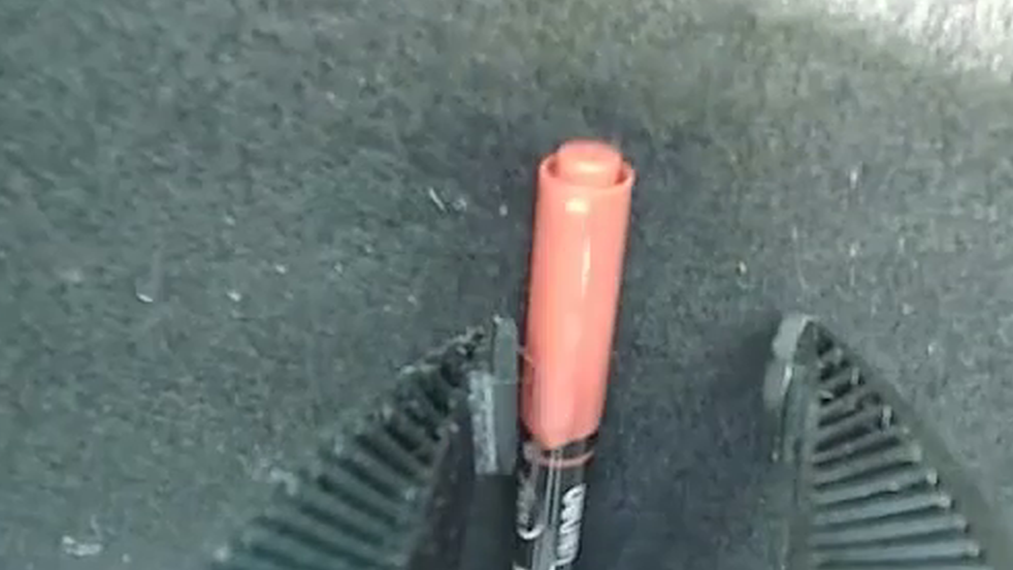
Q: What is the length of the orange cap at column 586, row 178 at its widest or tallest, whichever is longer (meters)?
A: 0.042 meters.
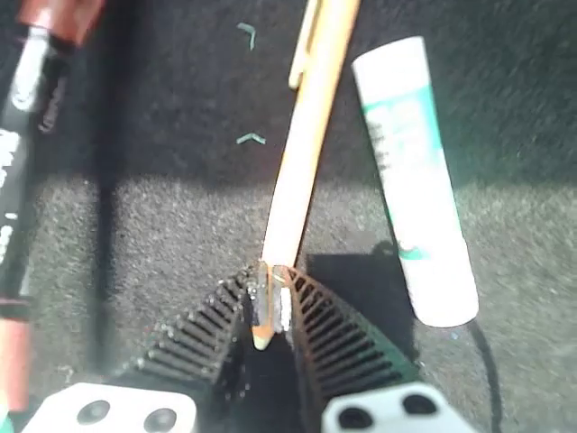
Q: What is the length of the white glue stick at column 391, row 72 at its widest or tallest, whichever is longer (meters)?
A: 0.097 meters.
